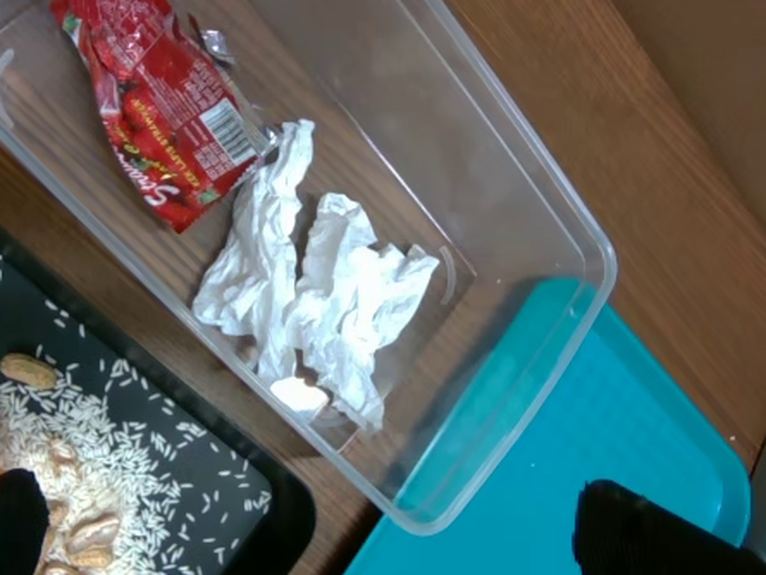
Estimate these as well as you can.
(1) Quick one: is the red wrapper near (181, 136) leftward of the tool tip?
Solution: Yes
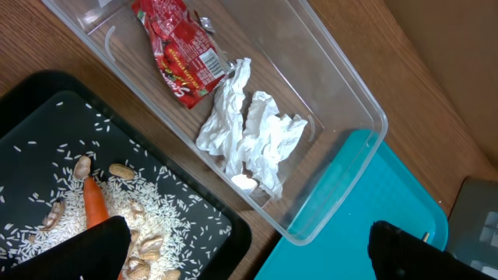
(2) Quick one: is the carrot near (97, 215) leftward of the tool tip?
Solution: Yes
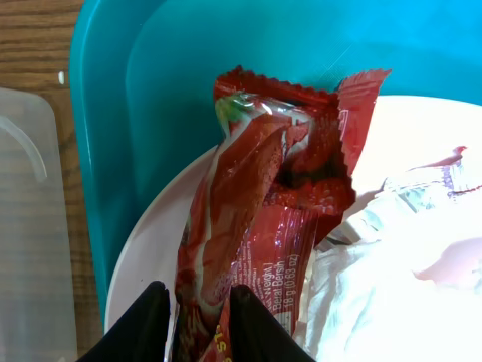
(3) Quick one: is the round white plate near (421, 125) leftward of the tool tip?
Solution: No
